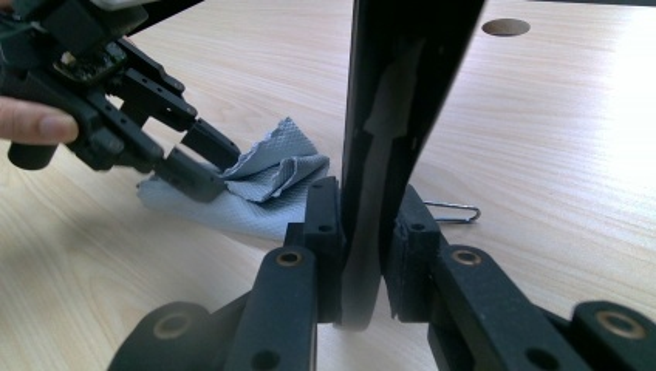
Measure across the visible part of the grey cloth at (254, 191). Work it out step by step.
Actual size ≈ 10.9 cm
Endpoints: (191, 219), (328, 159)
Size in the image = √((328 − 191)² + (219 − 159)²) = 150 px
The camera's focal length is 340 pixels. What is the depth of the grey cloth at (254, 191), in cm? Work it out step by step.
Distance from the camera = focal length × actual size / size in the image = 340 × 10.9 / 150 = 24.7 cm
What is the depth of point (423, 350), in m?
0.162
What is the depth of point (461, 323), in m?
0.060
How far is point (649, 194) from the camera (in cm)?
20.2
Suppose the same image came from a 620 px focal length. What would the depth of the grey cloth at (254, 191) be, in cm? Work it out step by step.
Distance from the camera = focal length × actual size / size in the image = 620 × 10.9 / 150 = 45.1 cm
